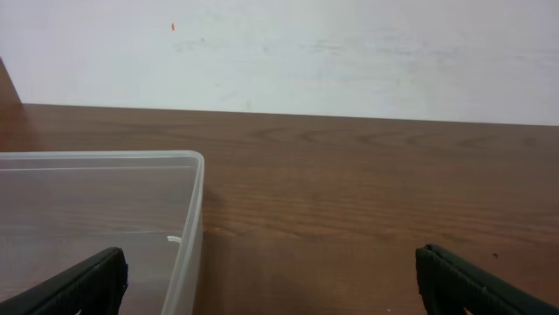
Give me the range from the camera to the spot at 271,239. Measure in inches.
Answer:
Roughly 12.6 in.
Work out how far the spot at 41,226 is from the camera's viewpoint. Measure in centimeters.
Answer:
Estimated at 31.7 cm.
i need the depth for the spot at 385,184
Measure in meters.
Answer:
I'd say 0.418 m.
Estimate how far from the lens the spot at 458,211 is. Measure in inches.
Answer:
Approximately 14.7 in.
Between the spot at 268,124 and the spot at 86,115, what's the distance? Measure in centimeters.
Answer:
Somewhere around 36.8 cm.
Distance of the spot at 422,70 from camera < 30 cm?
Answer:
No.
